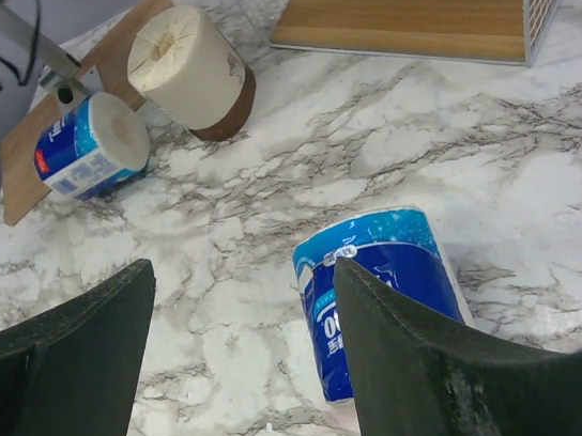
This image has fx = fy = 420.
**Question:** Scanning the image like a line of Arabic text, which would you come to first, the blue pack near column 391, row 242 or the plain cream roll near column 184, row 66?
(A) the blue pack
(B) the plain cream roll
**Answer:** (A) the blue pack

**Question:** Which of the blue pack or the plain cream roll would come nearer the other if slid rightward in the camera's view?
(A) the blue pack
(B) the plain cream roll
**Answer:** (B) the plain cream roll

